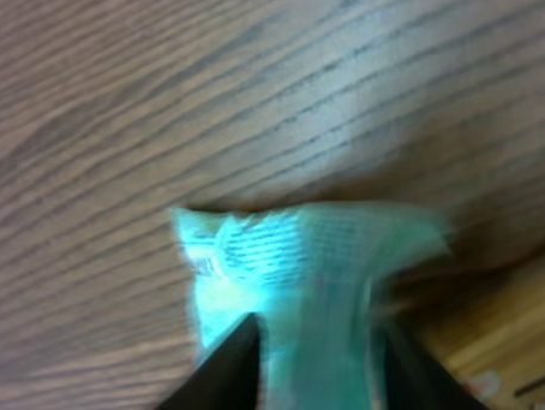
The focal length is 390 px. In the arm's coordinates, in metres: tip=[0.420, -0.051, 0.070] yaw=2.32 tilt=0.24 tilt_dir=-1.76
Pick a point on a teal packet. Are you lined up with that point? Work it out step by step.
Teal packet: pixel (291, 265)
Where the gripper would land: (345, 240)
Error right in the image ≈ -0.023 m
Error up in the image ≈ -0.011 m
Image right, in the arm's axes = (cos(yaw), sin(yaw)) = (cos(2.32), sin(2.32)) = (-0.681, 0.732)
Image up, in the arm's axes = (-sin(yaw), cos(yaw)) = (-0.732, -0.681)
Move = error right × image right + error up × image up = -0.023 × (-0.681, 0.732) + (-0.011) × (-0.732, -0.681) = (0.024, -0.009) m
New position = tip + move = (0.420, -0.051) + (0.024, -0.009) = (0.444, -0.060) m
Length of the move = √(0.024² + (-0.009)²) = 0.026 m
Lined up (within 0.02 m)? 0.026 ≥ 0.02, so no
